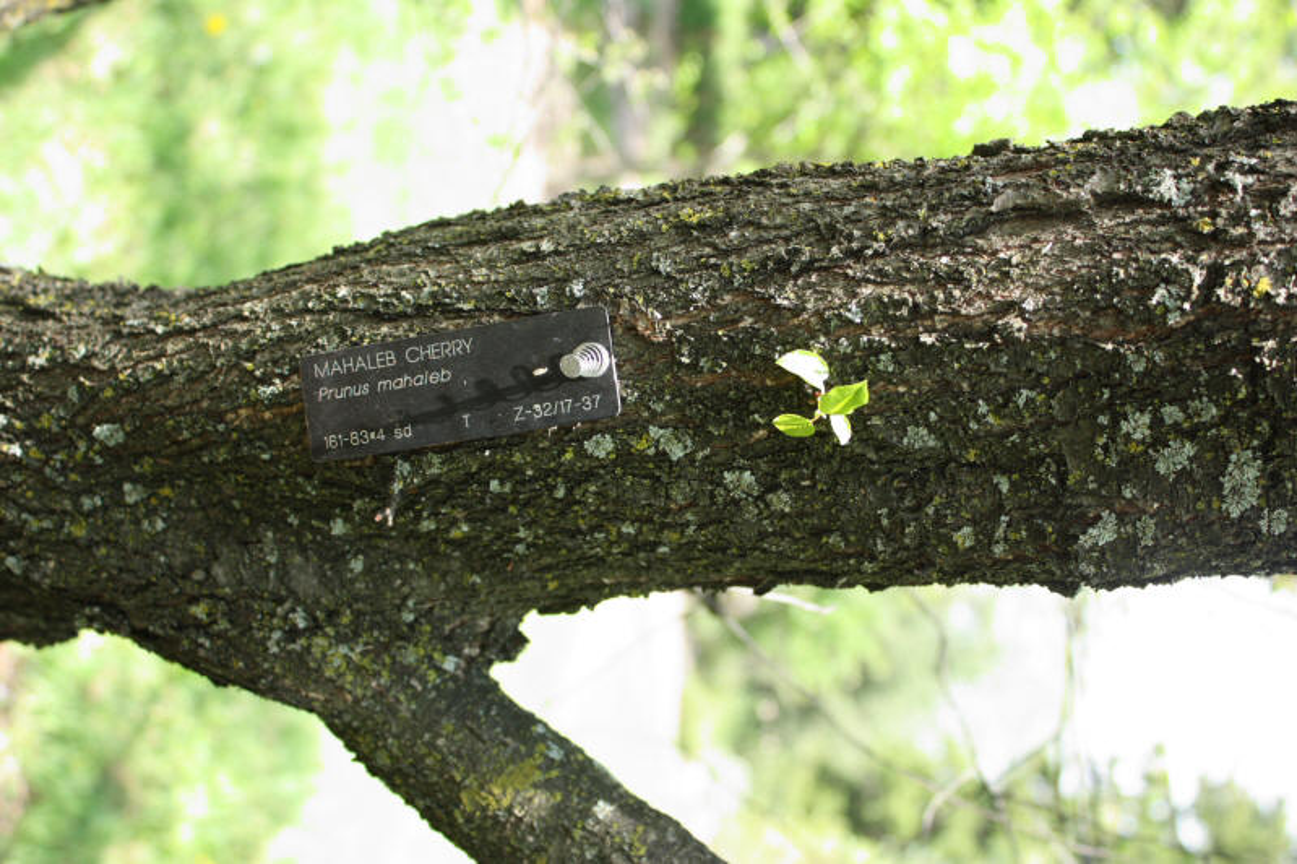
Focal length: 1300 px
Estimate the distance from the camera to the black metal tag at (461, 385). 0.391 m.
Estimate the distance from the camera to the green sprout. 0.355 m.
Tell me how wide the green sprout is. 0.028 m.
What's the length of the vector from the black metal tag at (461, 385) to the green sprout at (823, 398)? 0.110 m.
